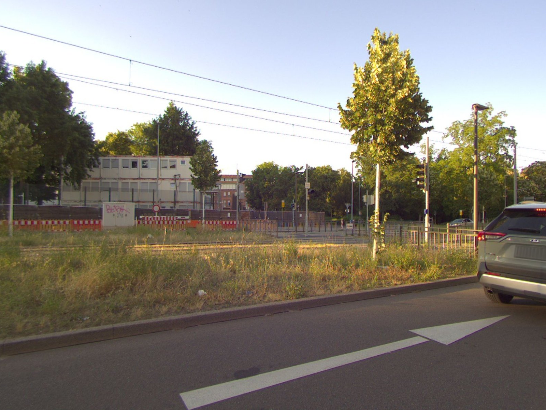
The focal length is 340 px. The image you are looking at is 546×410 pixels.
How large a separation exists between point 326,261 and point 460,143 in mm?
67538

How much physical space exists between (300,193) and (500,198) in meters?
40.0

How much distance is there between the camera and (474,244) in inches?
217

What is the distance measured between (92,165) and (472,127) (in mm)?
42891

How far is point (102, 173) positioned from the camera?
1651 inches

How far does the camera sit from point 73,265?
758cm

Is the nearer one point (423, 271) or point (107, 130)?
point (423, 271)

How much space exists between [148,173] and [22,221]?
18.2 meters

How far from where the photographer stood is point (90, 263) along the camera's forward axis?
20.5 ft

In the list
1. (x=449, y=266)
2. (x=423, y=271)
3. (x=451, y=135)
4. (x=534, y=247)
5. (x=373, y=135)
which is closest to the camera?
(x=534, y=247)

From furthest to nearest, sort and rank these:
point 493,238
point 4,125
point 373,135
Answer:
point 4,125, point 373,135, point 493,238

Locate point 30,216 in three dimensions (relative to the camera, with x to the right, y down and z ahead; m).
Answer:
(-21.37, 0.98, 28.79)

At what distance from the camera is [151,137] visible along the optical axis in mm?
52960

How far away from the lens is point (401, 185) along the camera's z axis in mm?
63074

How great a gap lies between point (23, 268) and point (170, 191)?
120ft

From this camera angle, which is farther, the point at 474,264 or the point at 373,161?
the point at 373,161

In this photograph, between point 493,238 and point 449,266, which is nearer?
point 493,238

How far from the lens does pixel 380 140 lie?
8.71 metres

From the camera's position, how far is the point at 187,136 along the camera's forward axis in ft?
174

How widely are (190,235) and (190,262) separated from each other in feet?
33.2

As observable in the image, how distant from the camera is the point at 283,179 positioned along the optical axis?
69.7 m

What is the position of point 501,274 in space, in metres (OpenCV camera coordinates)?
(3.34, 0.98, 5.06)

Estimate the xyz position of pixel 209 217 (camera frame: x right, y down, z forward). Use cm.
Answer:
(-630, 117, 3296)
